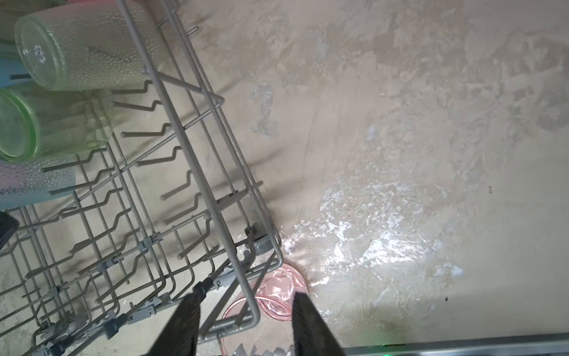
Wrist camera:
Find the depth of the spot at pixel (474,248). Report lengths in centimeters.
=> 28.3 cm
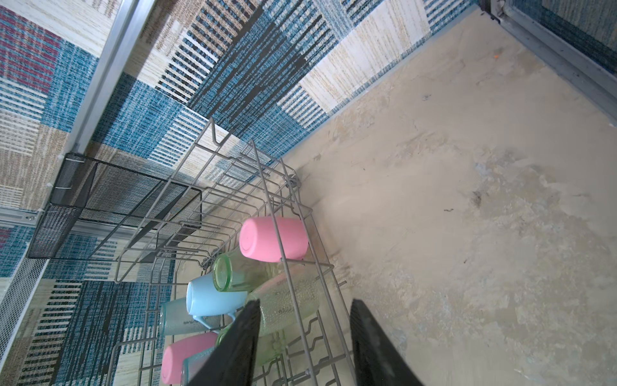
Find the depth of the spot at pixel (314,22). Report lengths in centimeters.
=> 39.1 cm
